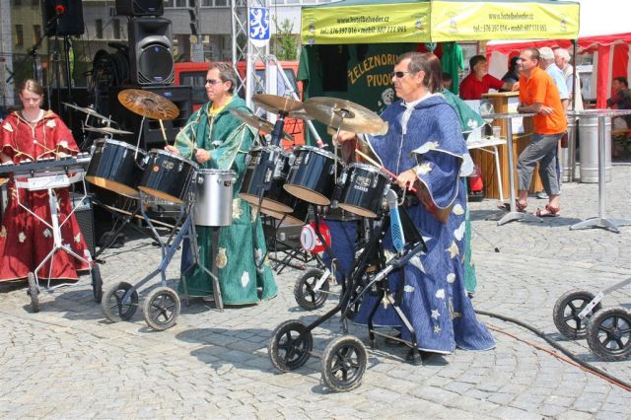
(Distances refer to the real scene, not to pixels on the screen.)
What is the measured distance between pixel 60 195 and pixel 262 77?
6.68m

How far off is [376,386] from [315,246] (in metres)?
1.78

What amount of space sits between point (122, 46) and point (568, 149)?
618 centimetres

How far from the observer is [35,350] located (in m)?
6.22

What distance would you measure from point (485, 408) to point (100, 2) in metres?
10.8

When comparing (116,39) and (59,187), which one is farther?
(116,39)

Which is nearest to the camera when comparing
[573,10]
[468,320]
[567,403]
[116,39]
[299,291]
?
[567,403]

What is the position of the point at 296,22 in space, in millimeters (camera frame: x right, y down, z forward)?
(-951, -9288, 47125)

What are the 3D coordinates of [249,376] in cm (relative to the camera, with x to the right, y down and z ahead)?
(-38, 95, 545)

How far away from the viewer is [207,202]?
659cm

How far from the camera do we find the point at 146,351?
6.06m

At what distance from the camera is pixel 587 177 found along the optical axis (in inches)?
516

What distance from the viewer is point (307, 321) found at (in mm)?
6598

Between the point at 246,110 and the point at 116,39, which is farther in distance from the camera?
the point at 116,39

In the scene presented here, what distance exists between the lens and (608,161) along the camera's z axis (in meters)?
12.6

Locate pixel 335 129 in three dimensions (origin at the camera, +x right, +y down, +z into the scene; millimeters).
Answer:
(112, -445, 5277)

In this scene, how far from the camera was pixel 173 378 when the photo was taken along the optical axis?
547 cm

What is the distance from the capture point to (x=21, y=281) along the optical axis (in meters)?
8.43

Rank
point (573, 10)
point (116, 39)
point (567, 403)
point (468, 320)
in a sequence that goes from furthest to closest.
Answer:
point (116, 39) → point (573, 10) → point (468, 320) → point (567, 403)

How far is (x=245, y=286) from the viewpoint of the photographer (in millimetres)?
7066

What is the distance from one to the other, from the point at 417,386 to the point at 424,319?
41cm

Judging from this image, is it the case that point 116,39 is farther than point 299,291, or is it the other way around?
point 116,39

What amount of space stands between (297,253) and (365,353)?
3.35 metres
